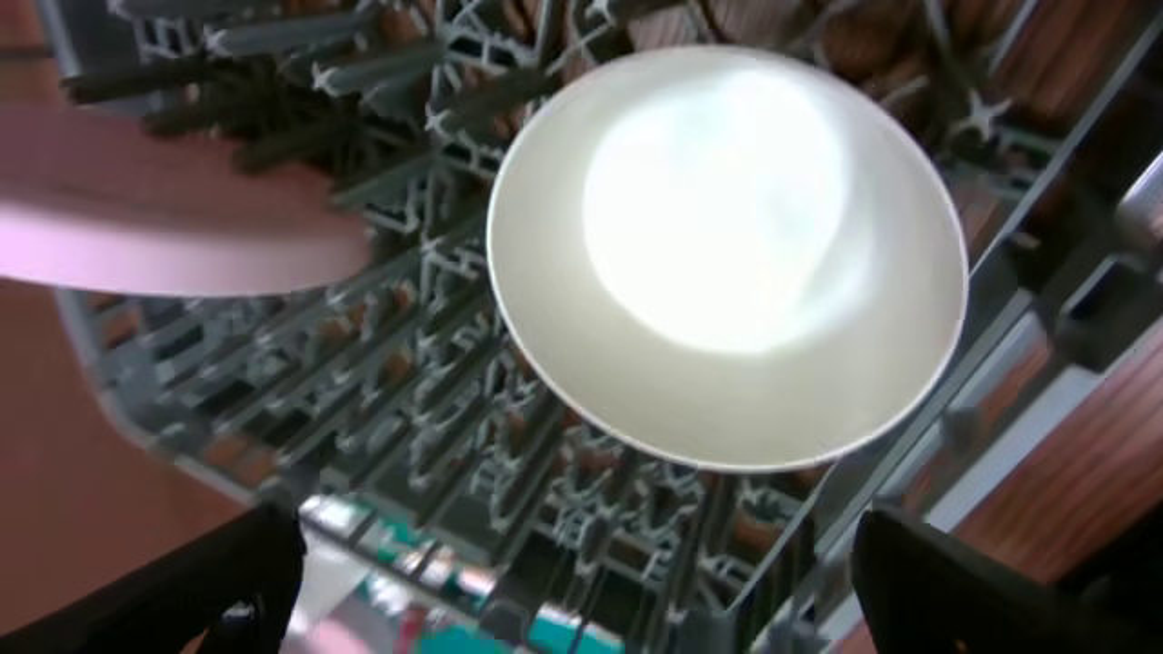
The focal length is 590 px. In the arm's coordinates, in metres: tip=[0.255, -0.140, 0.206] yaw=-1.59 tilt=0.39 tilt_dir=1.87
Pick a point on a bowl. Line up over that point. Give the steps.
Bowl: pixel (729, 255)
Where the gripper would land: (714, 252)
Error right in the image ≈ 0.005 m
Error up in the image ≈ -0.001 m
Image right, in the arm's axes = (cos(yaw), sin(yaw)) = (cos(-1.59), sin(-1.59)) = (-0.019, -1.000)
Image up, in the arm's axes = (-sin(yaw), cos(yaw)) = (1.000, -0.019)
Move = error right · image right + error up · image up = 0.005 · (-0.019, -1.000) + (-0.001) · (1.000, -0.019) = (-0.001, -0.005) m
New position = tip + move = (0.255, -0.140) + (-0.001, -0.005) = (0.254, -0.145) m
Length of the move = √((-0.001)² + (-0.005)²) = 0.005 m
Lined up before moving (within 0.02 m)? 0.005 < 0.02, so yes
